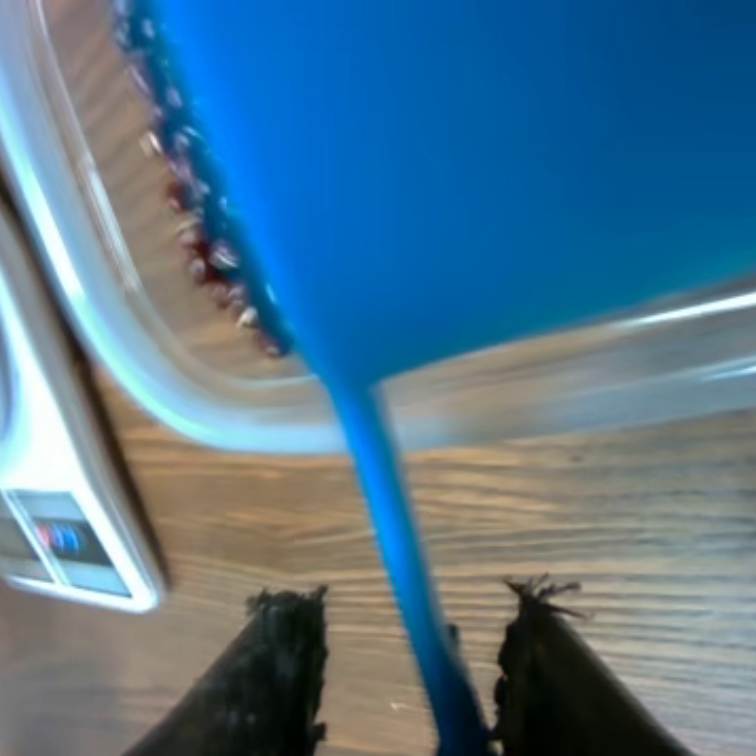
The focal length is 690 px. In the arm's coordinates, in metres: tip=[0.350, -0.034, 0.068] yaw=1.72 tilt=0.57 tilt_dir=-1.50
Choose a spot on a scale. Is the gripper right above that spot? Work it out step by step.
Scale: pixel (37, 483)
Where the gripper would land: (612, 422)
Gap right in the picture ≈ -0.238 m
Gap up in the picture ≈ -0.086 m
Picture right, in the arm's axes = (cos(yaw), sin(yaw)) = (cos(1.72), sin(1.72)) = (-0.149, 0.989)
Picture up, in the arm's axes = (-sin(yaw), cos(yaw)) = (-0.989, -0.149)
Move = gap right × picture right + gap up × picture up = -0.238 × (-0.149, 0.989) + (-0.086) × (-0.989, -0.149) = (0.121, -0.223) m
New position = tip + move = (0.350, -0.034) + (0.121, -0.223) = (0.471, -0.257) m
Length of the move = √(0.121² + (-0.223)²) = 0.254 m
Lined up (within 0.02 m)? 0.254 ≥ 0.02, so no
